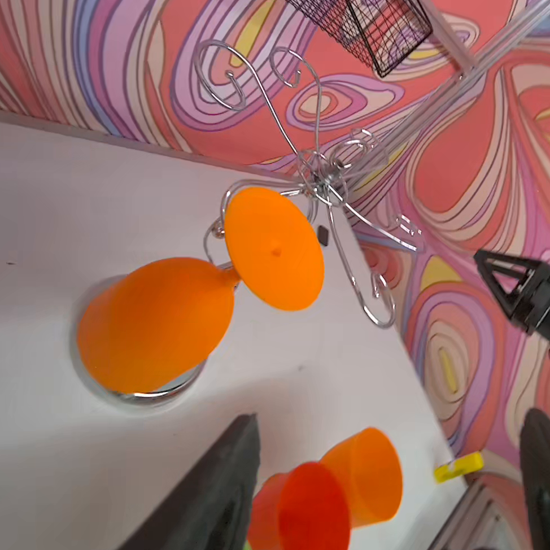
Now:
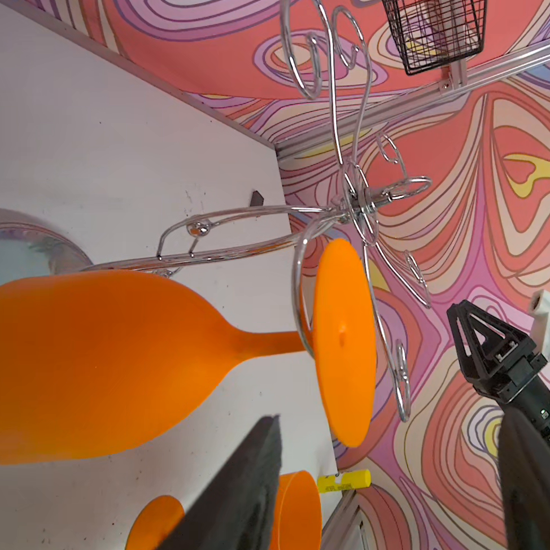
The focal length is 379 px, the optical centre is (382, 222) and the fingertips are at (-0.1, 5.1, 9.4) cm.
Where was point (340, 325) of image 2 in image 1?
[271, 242]
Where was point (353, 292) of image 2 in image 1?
[284, 217]
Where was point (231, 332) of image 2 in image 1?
[216, 272]
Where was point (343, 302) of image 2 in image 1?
[272, 224]
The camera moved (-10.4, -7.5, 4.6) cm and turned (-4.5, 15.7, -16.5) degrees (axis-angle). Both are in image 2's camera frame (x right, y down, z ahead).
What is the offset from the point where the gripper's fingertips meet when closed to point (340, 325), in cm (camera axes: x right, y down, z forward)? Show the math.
Match in image 1: (271, 242)
Lens distortion: small
Corrected for the turn = (271, 242) rotated by (4.5, -15.7, 16.5) degrees = (149, 160)
Parallax in x = 149 - 340 = -191 px
Pixels from centre = 149 - 382 = -233 px
Depth = (focal length * move right - pixels from centre * move ahead) / parallax = (379 * (-10.4) - (-233) * 4.6) / (-191) = (-3941.6 - (-1071.8)) / (-191) = -2869.8 / (-191) = 15.0 cm
Right of the camera ≈ -1.7 cm
Down from the camera ≈ 3.8 cm
From the fingertips = (right, down, depth) - fingertips = (-1.7, 3.8, 15.0) - (-0.1, 5.1, 9.4) = (-1.6, -1.3, 5.6) cm
Between the fingers? no
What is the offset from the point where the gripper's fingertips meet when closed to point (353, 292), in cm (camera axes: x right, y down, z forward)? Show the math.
Match in image 1: (284, 217)
Lens distortion: small
Corrected for the turn = (284, 217) rotated by (4.5, -15.7, 16.5) degrees = (173, 138)
Parallax in x = 173 - 353 = -180 px
Pixels from centre = 173 - 382 = -209 px
Depth = (focal length * move right - pixels from centre * move ahead) / parallax = (379 * (-10.4) - (-209) * 4.6) / (-180) = (-3941.6 - (-961.4)) / (-180) = -2980.2 / (-180) = 16.6 cm
Right of the camera ≈ -1.3 cm
Down from the camera ≈ 2.9 cm
From the fingertips = (right, down, depth) - fingertips = (-1.3, 2.9, 16.6) - (-0.1, 5.1, 9.4) = (-1.2, -2.2, 7.2) cm
Between the fingers? no
